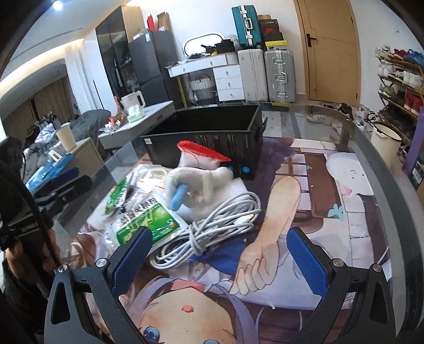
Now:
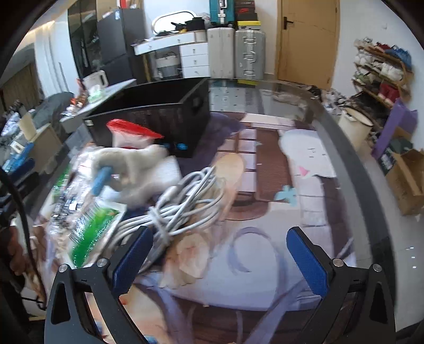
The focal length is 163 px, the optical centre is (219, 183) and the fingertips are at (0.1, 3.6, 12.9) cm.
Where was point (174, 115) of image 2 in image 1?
[242, 141]
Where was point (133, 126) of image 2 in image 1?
[203, 148]
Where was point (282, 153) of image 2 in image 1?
[329, 176]
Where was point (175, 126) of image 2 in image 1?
[242, 151]
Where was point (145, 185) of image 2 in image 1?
[216, 204]
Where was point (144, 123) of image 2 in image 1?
[211, 146]
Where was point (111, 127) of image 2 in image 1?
[181, 148]
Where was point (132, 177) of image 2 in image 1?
[207, 195]
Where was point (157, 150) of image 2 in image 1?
[226, 172]
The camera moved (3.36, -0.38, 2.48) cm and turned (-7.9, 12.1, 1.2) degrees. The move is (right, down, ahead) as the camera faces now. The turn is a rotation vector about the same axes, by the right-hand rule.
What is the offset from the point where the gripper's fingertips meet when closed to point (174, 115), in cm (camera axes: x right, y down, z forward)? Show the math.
In image 1: (242, 141)
Lens distortion: too large to triangulate
Estimated depth ≈ 15.6 cm
Right of the camera ≈ -4.8 cm
Down from the camera ≈ -7.1 cm
Offset = (right, down, depth) - fingertips = (-4.8, -7.1, 15.6) - (0.1, 3.6, 12.9) = (-4.9, -10.7, 2.7) cm
If I closed now, would that point be between the fingertips? no
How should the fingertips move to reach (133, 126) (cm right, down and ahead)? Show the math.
In image 1: (203, 148)
Lens distortion: too large to triangulate
Estimated depth ≈ 14.9 cm
Right of the camera ≈ -9.2 cm
Down from the camera ≈ -6.1 cm
Offset = (right, down, depth) - fingertips = (-9.2, -6.1, 14.9) - (0.1, 3.6, 12.9) = (-9.3, -9.7, 2.0) cm
If I closed now, would that point be between the fingertips? no
